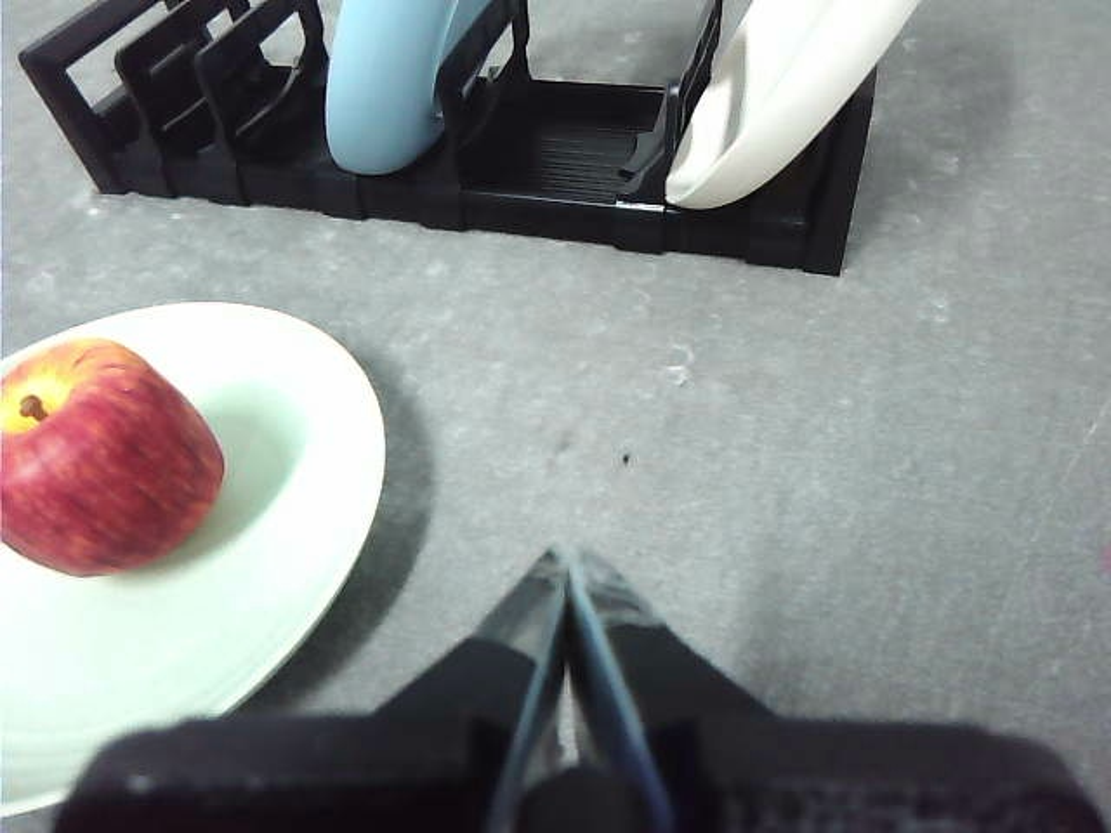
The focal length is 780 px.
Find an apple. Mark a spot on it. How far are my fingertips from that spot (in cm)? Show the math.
Where the fingertips would meet: at (568, 565), depth: about 13.4 cm
Apple: at (110, 459), depth: about 23.2 cm
Forward = object depth - fingertip depth = 23.2 - 13.4 = 9.8 cm
Right of the fingertips: about -13.5 cm
Down from the fingertips: about -1.3 cm
Distance = sqrt(forward^2 + right^2 + down^2) = sqrt(9.8^2 + (-13.5)^2 + (-1.3)^2) = 16.7 cm
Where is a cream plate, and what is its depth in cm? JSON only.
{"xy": [170, 641], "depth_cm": 25.7}
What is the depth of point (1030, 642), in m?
0.230
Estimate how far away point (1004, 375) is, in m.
0.295
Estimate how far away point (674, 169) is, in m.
0.339
